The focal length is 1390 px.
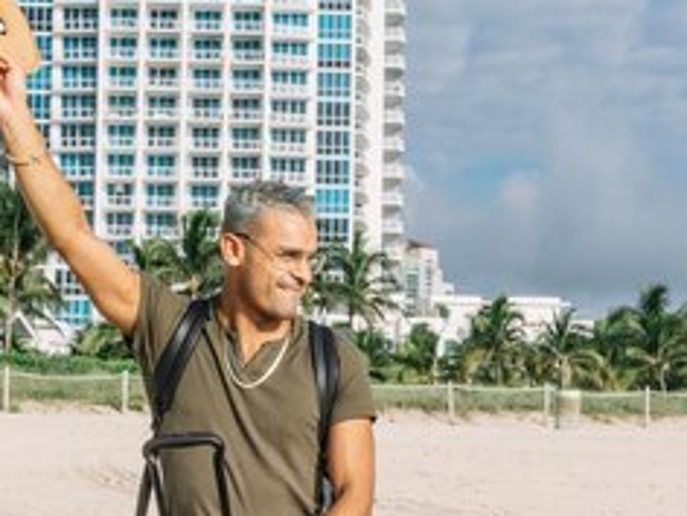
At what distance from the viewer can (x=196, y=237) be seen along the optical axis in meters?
57.1

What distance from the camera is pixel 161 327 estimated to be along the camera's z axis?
11.2 feet

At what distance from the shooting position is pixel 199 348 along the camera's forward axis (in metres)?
3.39

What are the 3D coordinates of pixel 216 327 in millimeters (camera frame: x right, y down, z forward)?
(-314, 174, 3432)

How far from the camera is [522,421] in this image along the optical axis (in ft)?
120

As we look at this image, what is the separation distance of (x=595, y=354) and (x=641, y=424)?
63.1ft

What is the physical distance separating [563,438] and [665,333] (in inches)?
1159

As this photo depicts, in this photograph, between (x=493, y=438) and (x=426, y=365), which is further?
(x=426, y=365)

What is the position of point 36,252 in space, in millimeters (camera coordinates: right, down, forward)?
(-12019, -222, 54150)

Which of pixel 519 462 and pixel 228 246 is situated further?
pixel 519 462

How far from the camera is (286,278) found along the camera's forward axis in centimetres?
335

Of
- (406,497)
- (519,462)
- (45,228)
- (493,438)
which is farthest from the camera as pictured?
(493,438)

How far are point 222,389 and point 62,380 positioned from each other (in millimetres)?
29987

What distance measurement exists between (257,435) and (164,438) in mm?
239

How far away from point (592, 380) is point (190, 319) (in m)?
53.0

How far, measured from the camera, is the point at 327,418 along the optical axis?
11.0ft

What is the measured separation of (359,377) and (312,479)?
0.27m

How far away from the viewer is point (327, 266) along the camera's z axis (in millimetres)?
69528

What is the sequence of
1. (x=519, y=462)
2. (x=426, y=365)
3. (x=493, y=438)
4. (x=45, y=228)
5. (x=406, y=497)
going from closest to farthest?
(x=45, y=228) → (x=406, y=497) → (x=519, y=462) → (x=493, y=438) → (x=426, y=365)

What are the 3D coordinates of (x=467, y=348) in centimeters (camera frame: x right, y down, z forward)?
(491, 361, 5553)

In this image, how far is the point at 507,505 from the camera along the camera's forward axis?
13645 millimetres

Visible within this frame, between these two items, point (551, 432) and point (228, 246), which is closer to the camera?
point (228, 246)

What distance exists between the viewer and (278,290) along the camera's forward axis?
3.34 m
